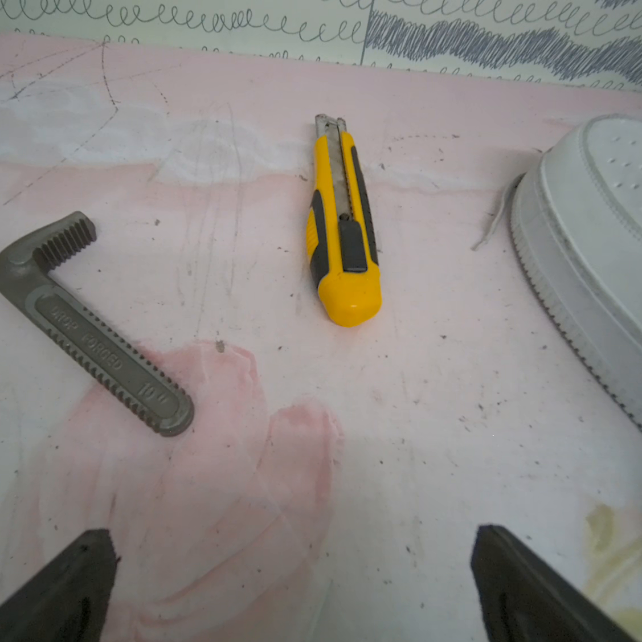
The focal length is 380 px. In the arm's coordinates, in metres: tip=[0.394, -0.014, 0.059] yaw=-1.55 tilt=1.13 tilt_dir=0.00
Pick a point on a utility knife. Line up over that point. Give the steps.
Utility knife: at (342, 236)
Going straight down, the gripper lands at: (287, 576)
Gap right in the image: about 0.025 m
Gap up in the image: about 0.134 m
Image right, in the arm's axes = (cos(yaw), sin(yaw)) = (cos(-1.55), sin(-1.55)) = (0.021, -1.000)
Image up, in the arm's axes = (-sin(yaw), cos(yaw)) = (1.000, 0.021)
Move = gap right * image right + gap up * image up = 0.025 * (0.021, -1.000) + 0.134 * (1.000, 0.021) = (0.135, -0.022) m
Goal = tip + move = (0.394, -0.014) + (0.135, -0.022) = (0.529, -0.036) m
Length of the move = sqrt(0.135^2 + (-0.022)^2) = 0.137 m
Lined up to begin with (within 0.02 m)? 0.137 >= 0.02, so no
